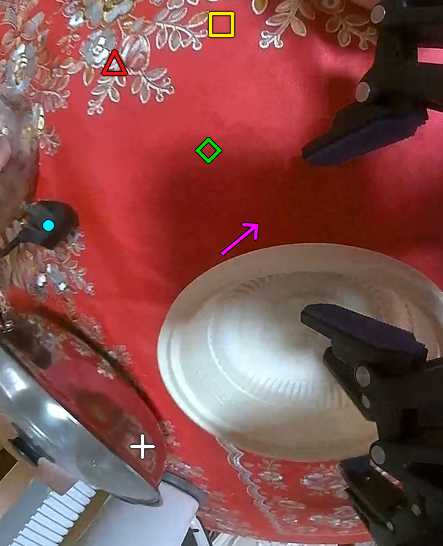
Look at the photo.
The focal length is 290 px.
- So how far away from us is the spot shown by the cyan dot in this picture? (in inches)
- 6.4 in
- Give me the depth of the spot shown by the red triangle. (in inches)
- 4.8 in
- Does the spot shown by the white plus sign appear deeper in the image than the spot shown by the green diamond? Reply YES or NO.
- YES
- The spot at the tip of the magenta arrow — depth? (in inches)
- 5.6 in
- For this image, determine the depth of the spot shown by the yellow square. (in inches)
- 3.9 in
